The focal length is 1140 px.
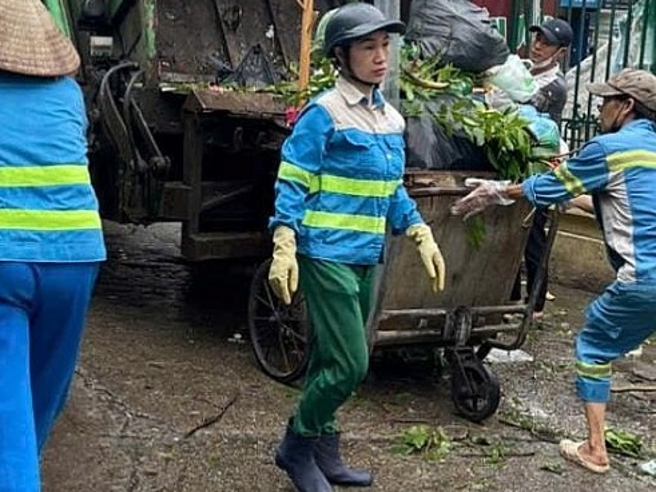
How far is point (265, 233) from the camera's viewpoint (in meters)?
5.80

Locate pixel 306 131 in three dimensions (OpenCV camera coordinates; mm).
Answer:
(-72, -381, 3796)

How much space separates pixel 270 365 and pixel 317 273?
1663 millimetres

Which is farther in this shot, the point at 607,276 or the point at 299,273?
the point at 607,276

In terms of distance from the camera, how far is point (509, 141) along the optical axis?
487cm

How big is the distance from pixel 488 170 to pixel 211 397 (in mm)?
1562

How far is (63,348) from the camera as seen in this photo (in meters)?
3.14

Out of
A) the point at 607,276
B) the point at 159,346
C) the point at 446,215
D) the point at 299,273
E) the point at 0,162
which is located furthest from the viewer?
the point at 607,276

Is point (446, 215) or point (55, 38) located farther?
point (446, 215)

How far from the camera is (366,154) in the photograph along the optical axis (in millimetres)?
3851

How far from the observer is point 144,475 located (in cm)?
406

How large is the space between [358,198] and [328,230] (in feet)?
0.53

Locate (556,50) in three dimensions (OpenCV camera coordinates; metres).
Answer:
(1.26, -1.09, 6.42)

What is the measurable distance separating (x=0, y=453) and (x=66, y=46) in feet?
3.83

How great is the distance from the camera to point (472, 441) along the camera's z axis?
4.63 metres

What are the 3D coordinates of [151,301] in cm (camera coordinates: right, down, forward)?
(-104, 33, 666)

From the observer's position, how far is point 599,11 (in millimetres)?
7589

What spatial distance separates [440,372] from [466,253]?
92cm

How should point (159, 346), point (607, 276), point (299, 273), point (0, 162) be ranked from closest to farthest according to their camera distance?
point (0, 162) < point (299, 273) < point (159, 346) < point (607, 276)

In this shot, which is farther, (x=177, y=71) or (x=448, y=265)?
(x=177, y=71)

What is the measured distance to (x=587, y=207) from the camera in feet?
14.7

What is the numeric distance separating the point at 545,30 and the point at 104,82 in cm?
246

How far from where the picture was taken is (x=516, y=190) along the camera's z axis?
4324 mm
